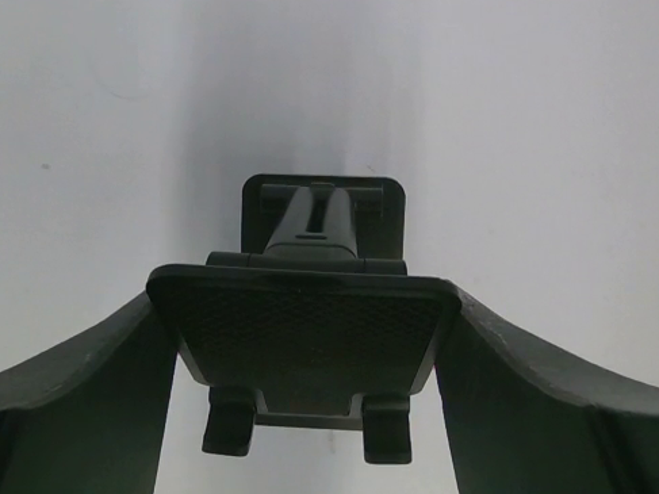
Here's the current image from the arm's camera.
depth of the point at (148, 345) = 118 mm
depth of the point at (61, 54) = 299 mm
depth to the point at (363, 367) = 137 mm
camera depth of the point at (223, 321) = 125 mm
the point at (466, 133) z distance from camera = 288 mm
